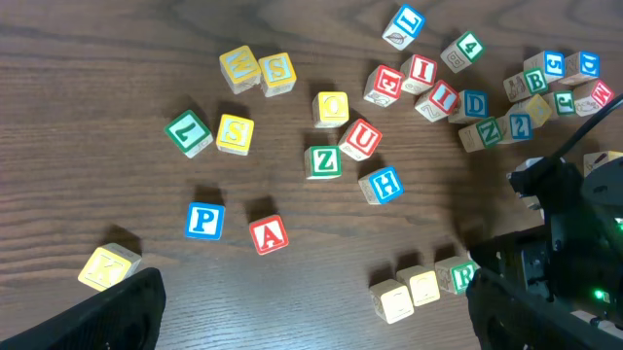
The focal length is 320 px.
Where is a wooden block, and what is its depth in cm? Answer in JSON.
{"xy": [240, 71], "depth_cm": 29.8}
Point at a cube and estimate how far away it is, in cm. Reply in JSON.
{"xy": [113, 262], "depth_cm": 26.0}
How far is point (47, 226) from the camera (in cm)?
27.8
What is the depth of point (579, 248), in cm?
23.8
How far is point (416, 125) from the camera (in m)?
0.369
